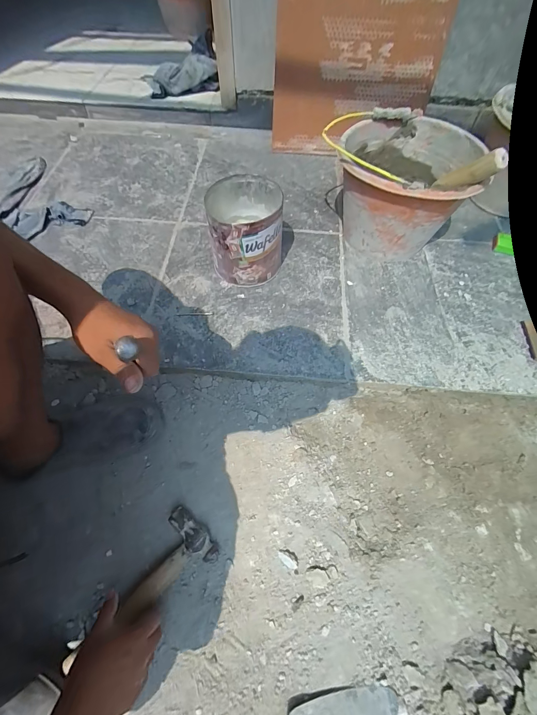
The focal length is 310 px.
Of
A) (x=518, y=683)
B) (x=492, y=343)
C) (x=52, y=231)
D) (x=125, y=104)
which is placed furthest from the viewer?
(x=125, y=104)

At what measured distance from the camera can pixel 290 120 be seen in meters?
0.917

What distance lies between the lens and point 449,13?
75.0 cm

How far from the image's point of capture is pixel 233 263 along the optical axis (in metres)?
0.620

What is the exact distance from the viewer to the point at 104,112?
1024mm

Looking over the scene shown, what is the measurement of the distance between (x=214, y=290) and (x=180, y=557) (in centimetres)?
49.0

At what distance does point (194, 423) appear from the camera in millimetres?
574

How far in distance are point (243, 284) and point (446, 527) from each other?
59.1cm

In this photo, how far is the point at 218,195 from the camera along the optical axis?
622 millimetres

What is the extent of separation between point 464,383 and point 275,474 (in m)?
0.383

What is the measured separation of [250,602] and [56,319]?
2.023ft

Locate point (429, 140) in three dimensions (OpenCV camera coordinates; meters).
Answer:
(0.354, -0.479, 0.687)

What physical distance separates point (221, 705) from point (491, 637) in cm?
41.7

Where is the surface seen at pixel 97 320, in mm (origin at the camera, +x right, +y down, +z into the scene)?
(-171, -37, 312)

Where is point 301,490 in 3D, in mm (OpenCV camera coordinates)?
(56, 225, 529)

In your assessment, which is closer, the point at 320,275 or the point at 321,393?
the point at 321,393

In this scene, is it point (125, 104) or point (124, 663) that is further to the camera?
point (125, 104)

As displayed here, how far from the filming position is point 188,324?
0.627 meters

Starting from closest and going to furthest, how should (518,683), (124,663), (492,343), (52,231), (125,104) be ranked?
(124,663)
(518,683)
(492,343)
(52,231)
(125,104)

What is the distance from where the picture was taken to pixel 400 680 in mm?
453

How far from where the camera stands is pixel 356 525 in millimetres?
532

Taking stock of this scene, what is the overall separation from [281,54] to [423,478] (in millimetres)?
1053

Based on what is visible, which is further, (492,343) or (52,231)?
(52,231)
